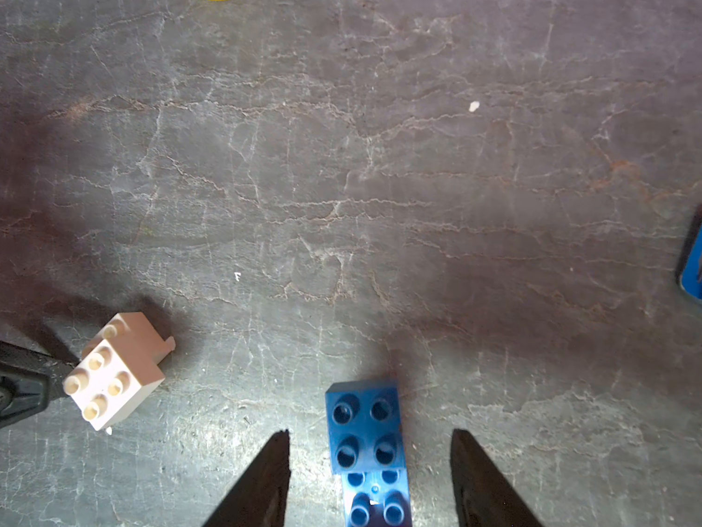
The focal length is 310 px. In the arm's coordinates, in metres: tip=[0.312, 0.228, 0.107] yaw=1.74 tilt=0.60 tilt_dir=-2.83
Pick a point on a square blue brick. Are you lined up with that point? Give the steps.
Square blue brick: pixel (360, 402)
Where the gripper would land if lowered vertically: (376, 416)
Error right in the image ≈ -0.006 m
Error up in the image ≈ 0.004 m
Image right, in the arm's axes = (cos(yaw), sin(yaw)) = (cos(1.74), sin(1.74)) = (-0.168, 0.986)
Image up, in the arm's axes = (-sin(yaw), cos(yaw)) = (-0.986, -0.168)
Move = error right × image right + error up × image up = -0.006 × (-0.168, 0.986) + 0.004 × (-0.986, -0.168) = (-0.003, -0.007) m
Goal = tip + move = (0.312, 0.228) + (-0.003, -0.007) = (0.309, 0.221) m
Length of the move = √((-0.003)² + (-0.007)²) = 0.008 m
Lined up (within 0.02 m)? 0.008 < 0.02, so yes
